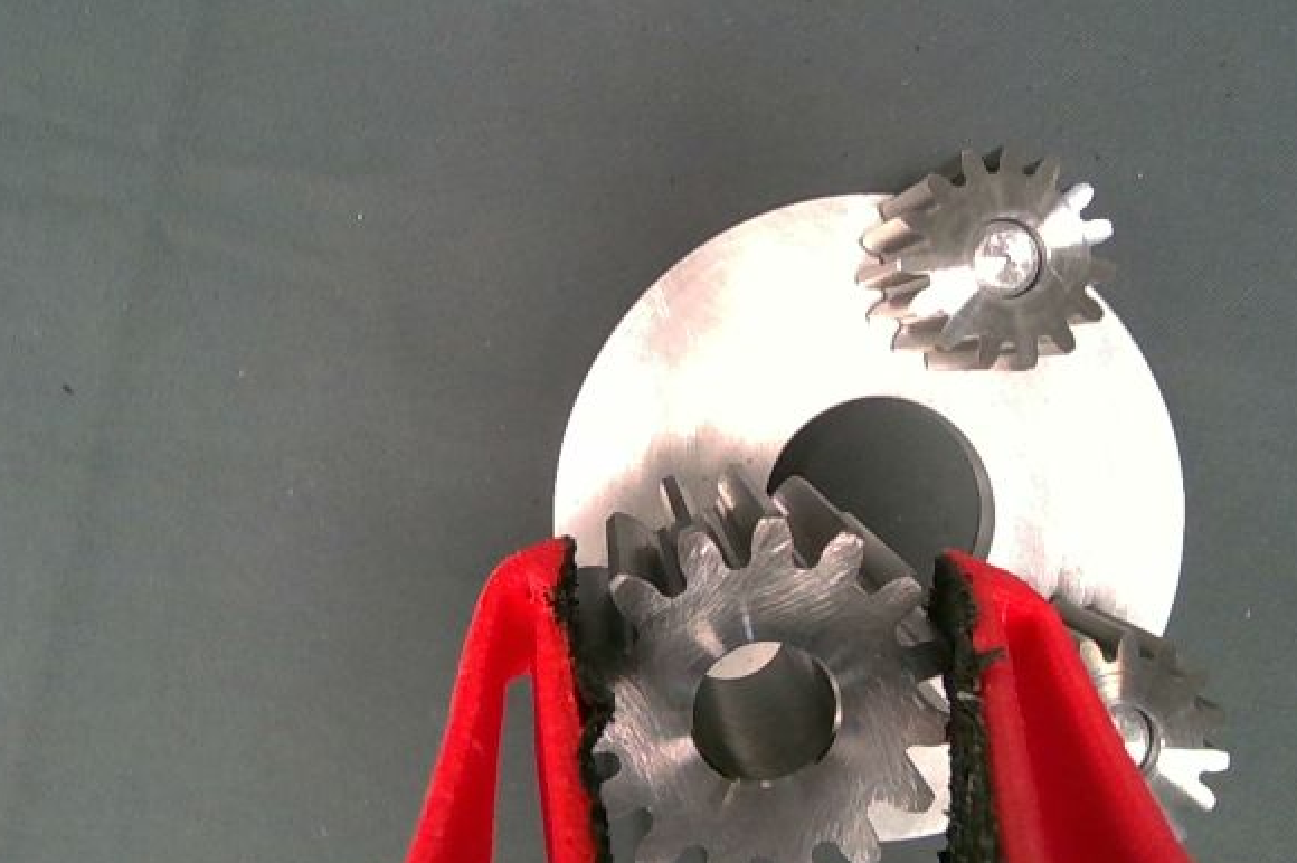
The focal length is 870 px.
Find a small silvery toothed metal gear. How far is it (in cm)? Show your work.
Position in the image: (987, 264)
Edges: (873, 258), (1096, 258)
Size in pixels = 1096 - 873 = 223 px
True size ≈ 4.2 cm
Distance = focal length * true size / size in pixels = 870 * 4.2 / 223 = 16.4 cm
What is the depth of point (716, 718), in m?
0.093
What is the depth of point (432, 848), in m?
0.064
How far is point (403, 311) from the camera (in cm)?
17.9
